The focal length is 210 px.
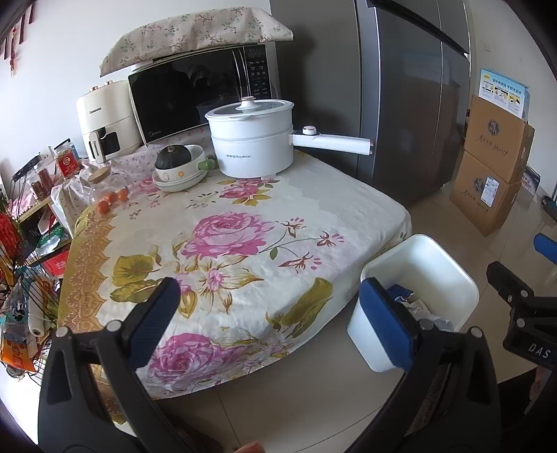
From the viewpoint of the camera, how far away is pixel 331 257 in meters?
0.326

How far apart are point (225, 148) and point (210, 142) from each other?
23.4cm

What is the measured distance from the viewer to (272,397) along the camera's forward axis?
1.266 feet

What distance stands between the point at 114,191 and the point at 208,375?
655 millimetres

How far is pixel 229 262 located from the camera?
1.124 feet

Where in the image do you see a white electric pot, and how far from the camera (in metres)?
(252, 139), 0.465 metres

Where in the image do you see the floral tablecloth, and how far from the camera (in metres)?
[226, 237], 0.390 metres

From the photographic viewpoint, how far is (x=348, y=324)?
18.94 inches

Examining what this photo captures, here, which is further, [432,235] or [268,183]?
[432,235]

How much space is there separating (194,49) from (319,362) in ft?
3.037

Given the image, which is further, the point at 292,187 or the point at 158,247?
the point at 292,187

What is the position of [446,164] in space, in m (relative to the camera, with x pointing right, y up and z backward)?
(0.928, 0.286, -0.804)

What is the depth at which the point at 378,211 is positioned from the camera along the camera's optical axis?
1.308 ft

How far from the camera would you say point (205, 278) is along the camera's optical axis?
12.74 inches

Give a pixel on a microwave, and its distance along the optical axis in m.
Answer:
(198, 98), 0.560 m

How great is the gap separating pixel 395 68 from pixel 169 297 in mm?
662

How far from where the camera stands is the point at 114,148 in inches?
22.87

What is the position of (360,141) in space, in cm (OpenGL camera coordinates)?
(21.6, 18.4, -45.0)

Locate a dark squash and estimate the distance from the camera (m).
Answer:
(178,164), 0.513 m

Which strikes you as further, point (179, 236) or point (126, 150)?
point (126, 150)

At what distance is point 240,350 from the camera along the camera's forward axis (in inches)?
10.51

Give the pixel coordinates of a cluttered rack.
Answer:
(24,279)
